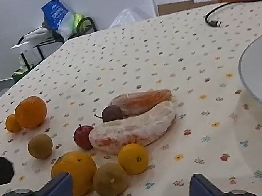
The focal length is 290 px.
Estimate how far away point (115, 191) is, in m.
0.214
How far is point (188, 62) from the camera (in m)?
0.373
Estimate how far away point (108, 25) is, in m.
1.981
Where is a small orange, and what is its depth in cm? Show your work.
Position in the image: (132, 158)
Edges: (117, 159), (149, 159)
Span in pixels = 149 - 117 = 32 px
Physical span: about 2.5 cm
Distance from the camera = focal length * physical span / span in pixels = 290 * 2.5 / 32 = 22.7 cm
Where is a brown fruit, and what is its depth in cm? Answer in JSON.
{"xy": [109, 180], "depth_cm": 21.4}
